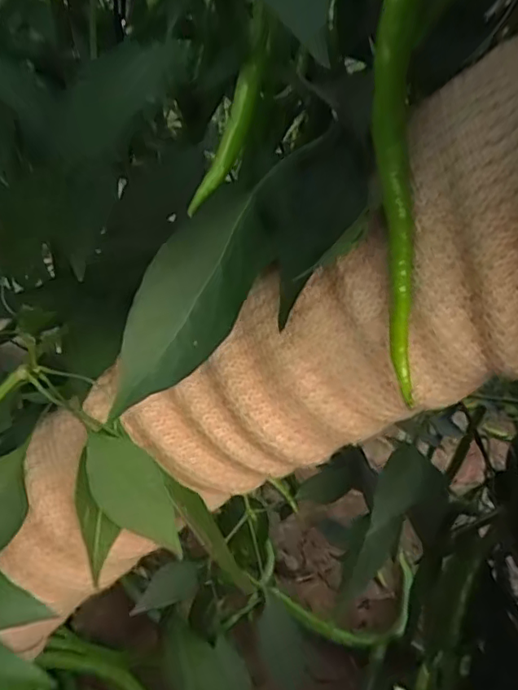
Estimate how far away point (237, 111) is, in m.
0.176
